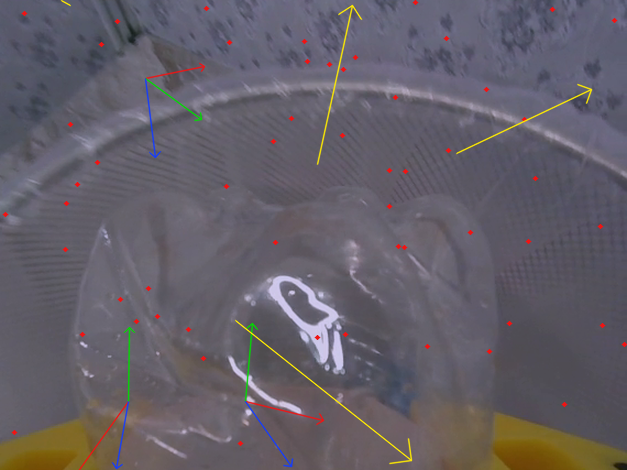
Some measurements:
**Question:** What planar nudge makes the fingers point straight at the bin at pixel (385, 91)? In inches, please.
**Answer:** Right by 1.5 in, up by 2.4 in.

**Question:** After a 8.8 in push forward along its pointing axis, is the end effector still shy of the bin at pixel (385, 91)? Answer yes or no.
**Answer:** No.

